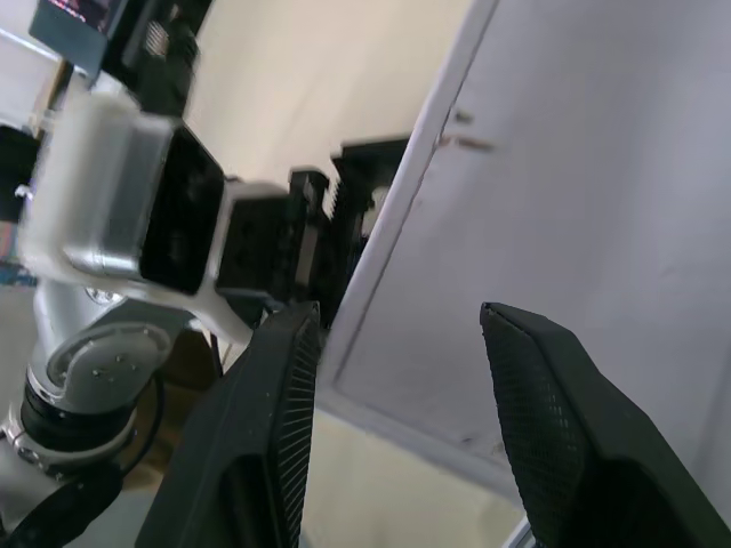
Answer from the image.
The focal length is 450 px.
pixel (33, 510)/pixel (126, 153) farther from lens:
Pixel (33, 510)
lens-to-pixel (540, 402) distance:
7 cm
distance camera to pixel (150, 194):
11 cm
